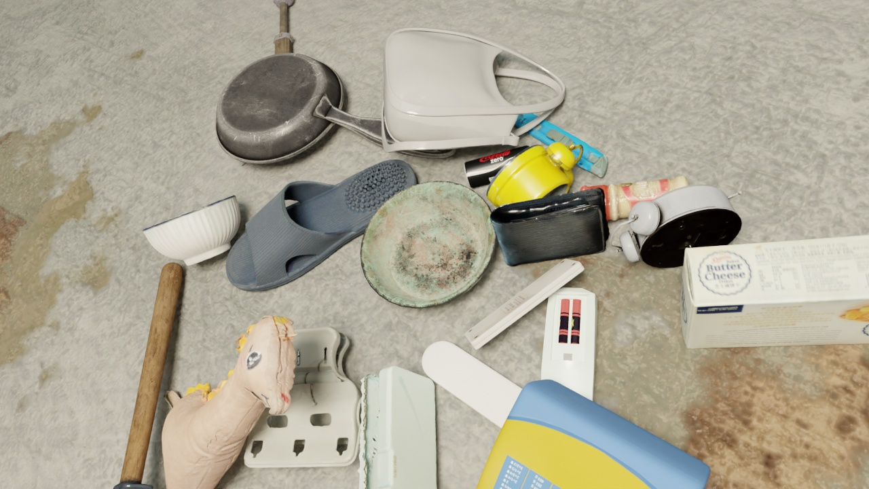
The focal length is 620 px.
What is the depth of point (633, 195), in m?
0.634
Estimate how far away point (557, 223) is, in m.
0.629
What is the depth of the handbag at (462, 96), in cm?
75.0
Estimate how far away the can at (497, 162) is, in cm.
73.1
